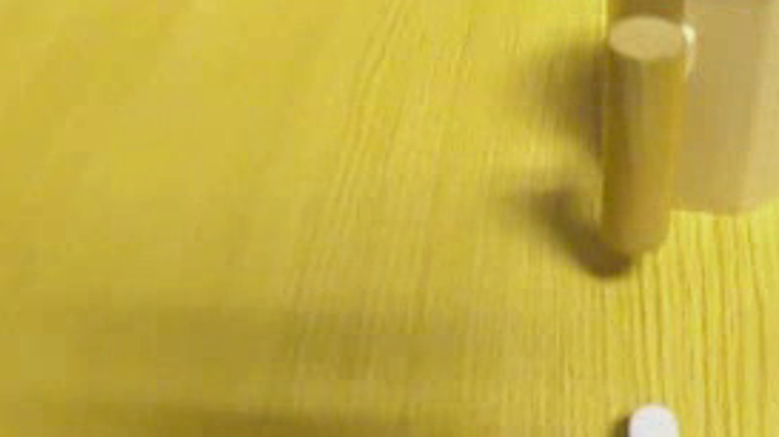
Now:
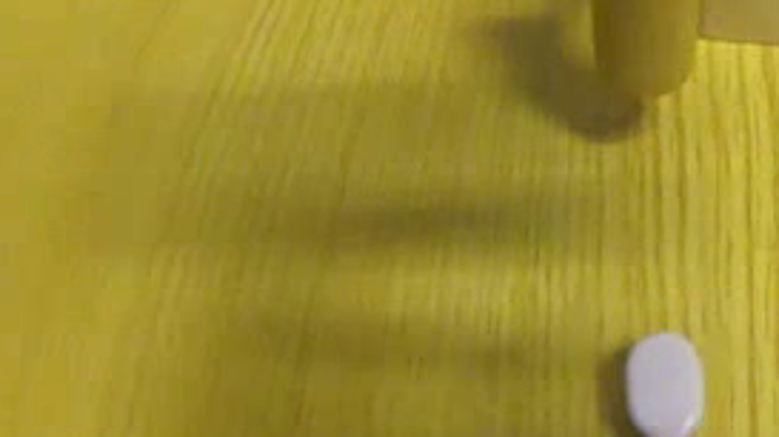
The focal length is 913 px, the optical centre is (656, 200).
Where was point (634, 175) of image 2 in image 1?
[627, 303]
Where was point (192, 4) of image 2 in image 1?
[277, 160]
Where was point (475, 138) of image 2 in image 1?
[515, 277]
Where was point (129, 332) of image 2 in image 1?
[259, 411]
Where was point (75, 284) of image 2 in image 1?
[209, 374]
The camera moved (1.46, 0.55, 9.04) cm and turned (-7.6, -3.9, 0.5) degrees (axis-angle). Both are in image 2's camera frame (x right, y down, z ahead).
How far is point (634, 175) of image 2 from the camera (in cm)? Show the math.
In image 1: (627, 303)
Lens distortion: too large to triangulate
Depth ≈ 20.0 cm
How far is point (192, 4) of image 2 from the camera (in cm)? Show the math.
In image 1: (277, 160)
Lens distortion: too large to triangulate
Depth ≈ 23.8 cm
